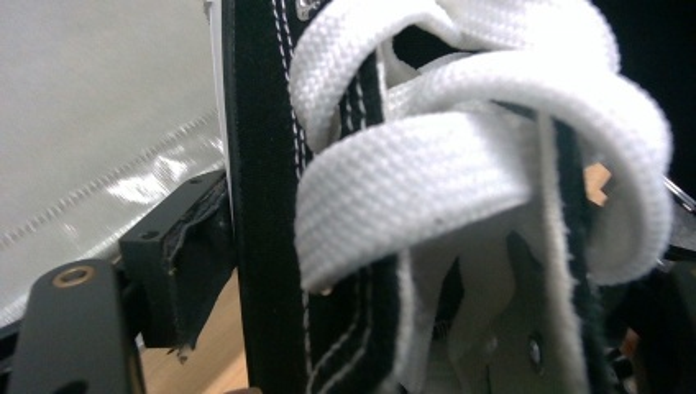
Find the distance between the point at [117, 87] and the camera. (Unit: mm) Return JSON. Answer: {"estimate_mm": 346}
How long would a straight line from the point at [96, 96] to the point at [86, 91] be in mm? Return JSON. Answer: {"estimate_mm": 10}
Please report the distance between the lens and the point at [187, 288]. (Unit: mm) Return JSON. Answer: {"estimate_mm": 77}
